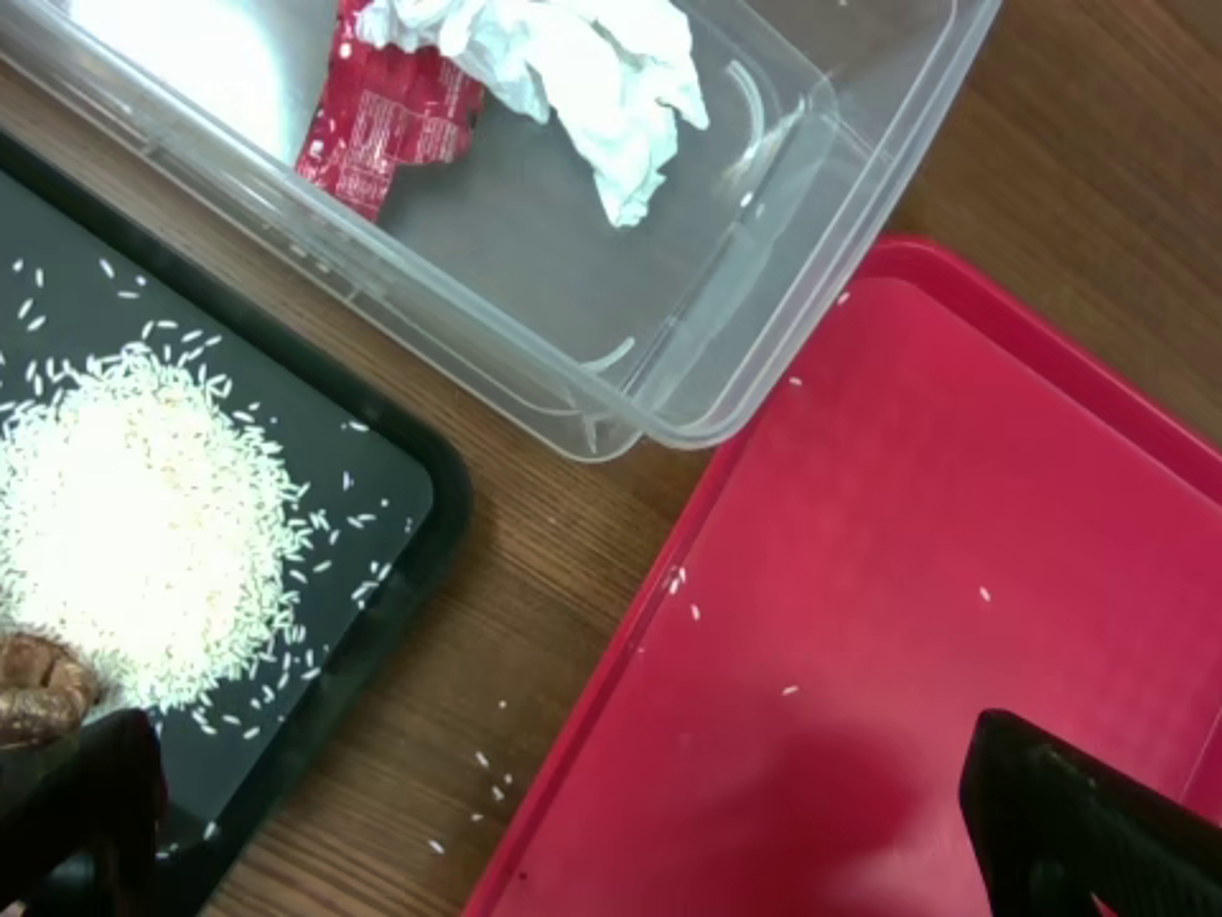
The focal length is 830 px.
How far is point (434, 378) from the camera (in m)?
0.309
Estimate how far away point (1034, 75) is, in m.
0.368
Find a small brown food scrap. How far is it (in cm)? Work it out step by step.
Pixel: (11, 689)
Opposite edges: (14, 635), (14, 745)
Apparent span = 745 - 635 = 110 px
Actual span ≈ 3.4 cm
Distance from the camera = focal length × actual span / apparent span = 830 × 3.4 / 110 = 25.7 cm
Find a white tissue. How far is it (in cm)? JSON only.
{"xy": [586, 59], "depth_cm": 29.1}
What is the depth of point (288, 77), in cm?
29.5
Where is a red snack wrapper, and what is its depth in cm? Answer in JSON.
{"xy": [400, 103], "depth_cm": 28.4}
